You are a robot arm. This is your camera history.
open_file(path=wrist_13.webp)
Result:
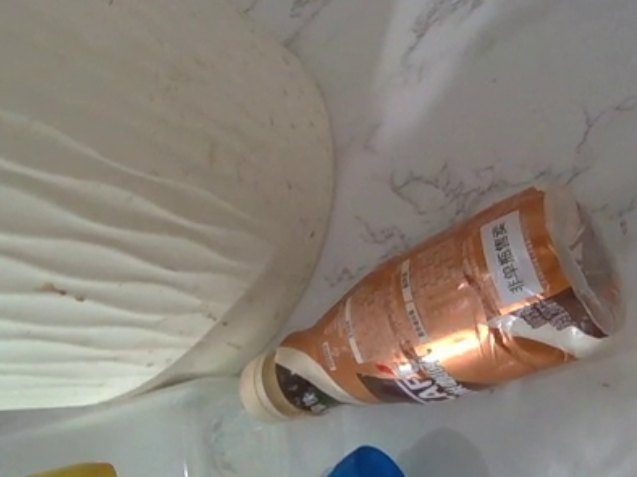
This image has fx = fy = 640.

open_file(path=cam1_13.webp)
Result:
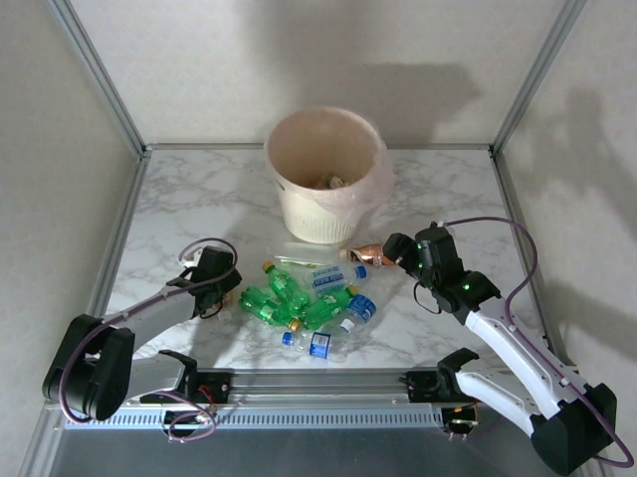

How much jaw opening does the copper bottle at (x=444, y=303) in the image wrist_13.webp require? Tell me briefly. Around 55 millimeters, I'd say.
